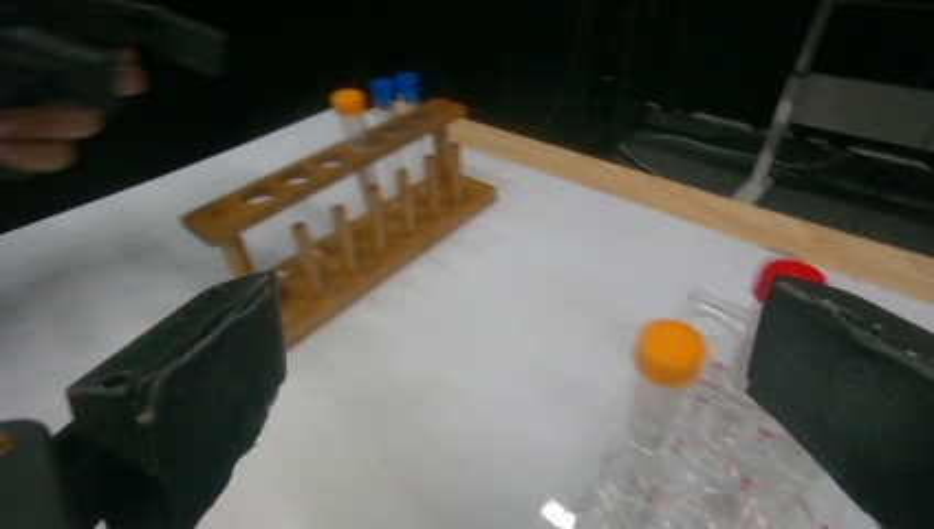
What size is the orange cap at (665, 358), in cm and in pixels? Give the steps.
Real span ≈ 2.1 cm
Opposite edges: (654, 382), (683, 325)
Span in the image = √((683 − 654)² + (382 − 325)²) = 64 px
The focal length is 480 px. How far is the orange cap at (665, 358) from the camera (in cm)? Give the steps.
Distance = focal length × real span / span in the image = 480 × 2.1 / 64 = 15.8 cm
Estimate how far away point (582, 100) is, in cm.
154.8
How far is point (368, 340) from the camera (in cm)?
32.2
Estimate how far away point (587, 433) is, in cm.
26.2
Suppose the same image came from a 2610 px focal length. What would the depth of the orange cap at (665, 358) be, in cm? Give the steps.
Distance = focal length × real span / span in the image = 2610 × 2.1 / 64 = 85.6 cm
